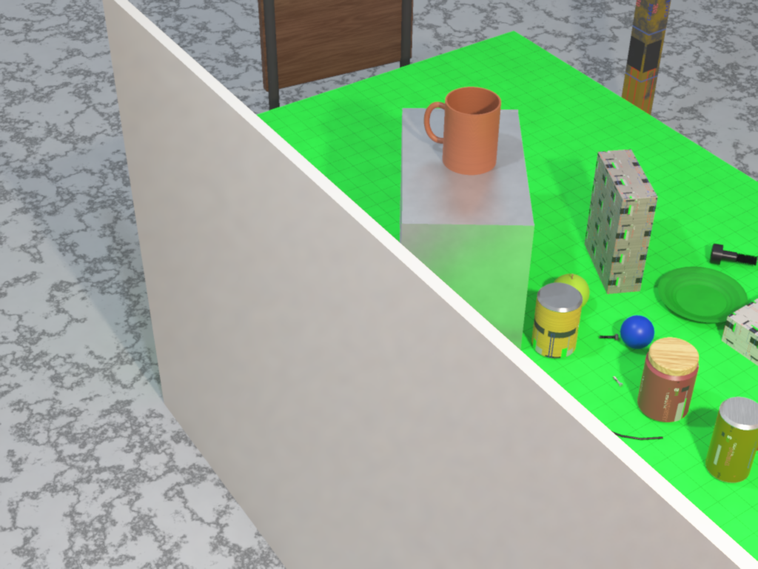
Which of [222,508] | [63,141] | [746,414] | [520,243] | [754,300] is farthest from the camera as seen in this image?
[63,141]

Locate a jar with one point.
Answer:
(668, 379)

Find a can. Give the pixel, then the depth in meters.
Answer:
(733, 440), 1.700 meters

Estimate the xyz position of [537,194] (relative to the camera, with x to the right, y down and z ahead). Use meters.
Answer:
(0.313, -0.178, 2.335)

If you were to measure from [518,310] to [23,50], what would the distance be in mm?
2952

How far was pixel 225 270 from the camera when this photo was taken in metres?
2.177

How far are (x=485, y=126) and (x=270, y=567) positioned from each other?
114.6 centimetres

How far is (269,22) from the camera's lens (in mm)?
2906

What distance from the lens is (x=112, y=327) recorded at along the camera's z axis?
3118 millimetres

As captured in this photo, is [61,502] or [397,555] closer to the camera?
[397,555]

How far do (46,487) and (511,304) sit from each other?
1.315m

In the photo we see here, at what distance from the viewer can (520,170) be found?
1.935 m

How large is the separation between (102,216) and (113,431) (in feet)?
2.925

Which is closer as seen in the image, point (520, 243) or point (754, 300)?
point (520, 243)

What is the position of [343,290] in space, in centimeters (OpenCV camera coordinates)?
(-5.4, 0.9, 176.6)

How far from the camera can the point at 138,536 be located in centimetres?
258.4

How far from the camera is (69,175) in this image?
366.5cm

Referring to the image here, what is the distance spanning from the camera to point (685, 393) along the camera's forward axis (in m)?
1.811

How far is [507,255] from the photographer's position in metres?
1.856
